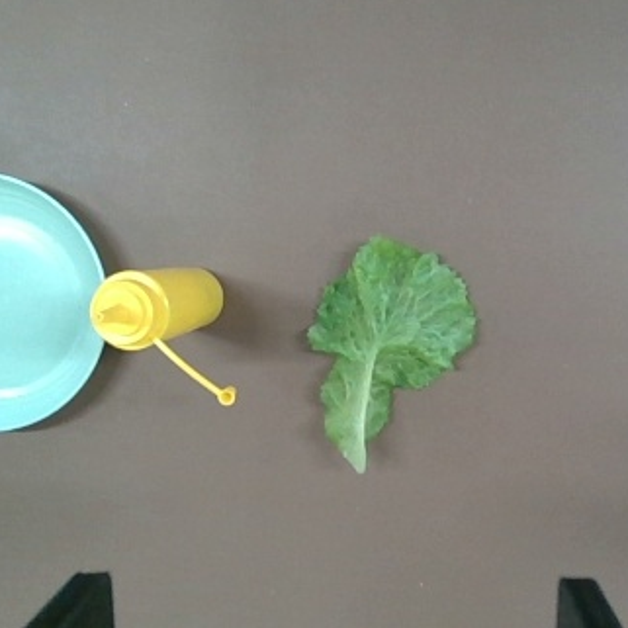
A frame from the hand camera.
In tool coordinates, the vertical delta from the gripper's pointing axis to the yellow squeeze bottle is 3.3 cm up.
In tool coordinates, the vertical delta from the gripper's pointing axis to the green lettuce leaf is 0.7 cm up.
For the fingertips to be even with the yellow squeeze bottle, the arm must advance 29.7 cm.
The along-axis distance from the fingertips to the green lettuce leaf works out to 41.1 cm.
